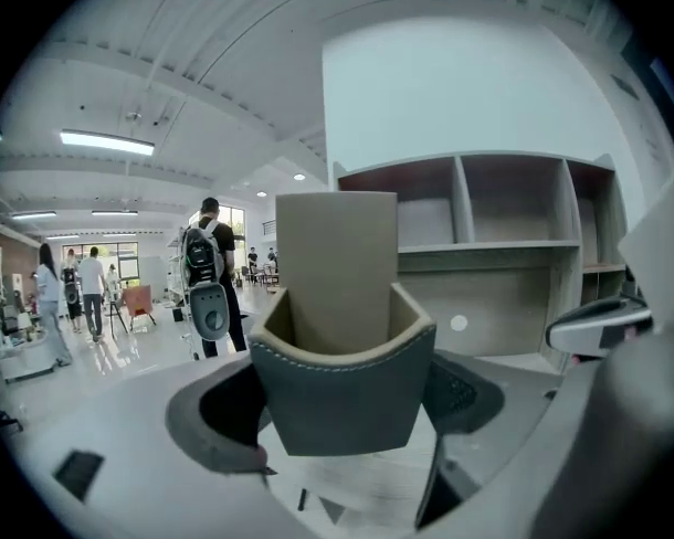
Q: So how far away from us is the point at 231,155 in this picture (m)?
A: 2.038 meters
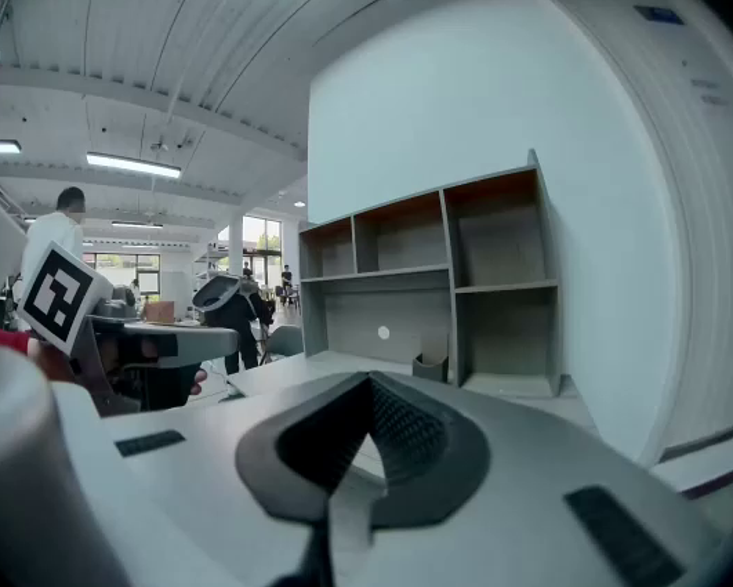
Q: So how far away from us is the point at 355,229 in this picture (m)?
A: 0.667 meters
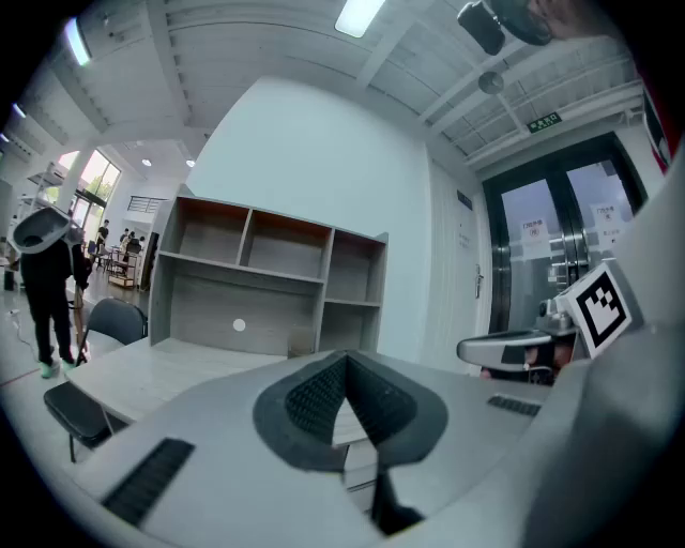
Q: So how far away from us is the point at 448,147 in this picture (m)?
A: 1.337 meters
